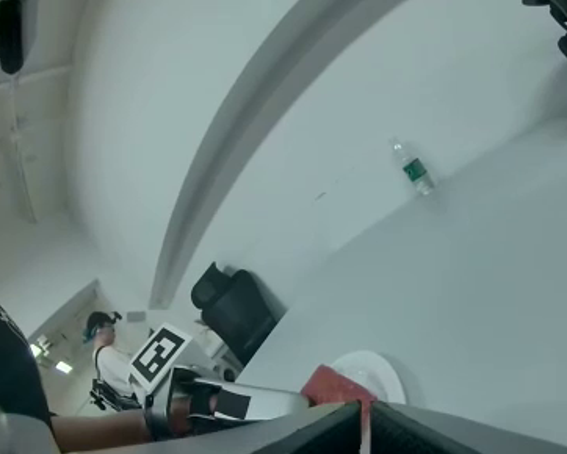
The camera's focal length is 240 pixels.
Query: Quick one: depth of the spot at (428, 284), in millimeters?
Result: 253 mm
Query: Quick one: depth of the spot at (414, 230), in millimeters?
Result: 470 mm
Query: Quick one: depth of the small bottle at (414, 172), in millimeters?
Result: 692 mm
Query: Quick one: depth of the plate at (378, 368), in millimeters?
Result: 182 mm
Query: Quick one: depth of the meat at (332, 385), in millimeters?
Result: 170 mm
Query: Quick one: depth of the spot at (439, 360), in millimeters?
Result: 140 mm
